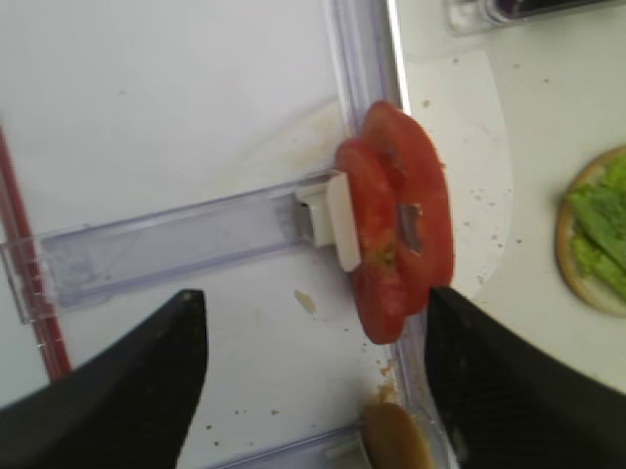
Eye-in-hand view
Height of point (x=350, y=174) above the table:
48mm
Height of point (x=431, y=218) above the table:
65mm
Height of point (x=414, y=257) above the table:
58mm
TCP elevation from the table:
122mm
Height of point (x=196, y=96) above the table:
0mm
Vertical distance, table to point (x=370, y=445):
35mm
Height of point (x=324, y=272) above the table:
0mm
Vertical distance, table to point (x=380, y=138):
48mm
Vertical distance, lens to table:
237mm
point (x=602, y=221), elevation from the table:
21mm
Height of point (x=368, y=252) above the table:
49mm
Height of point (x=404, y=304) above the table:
54mm
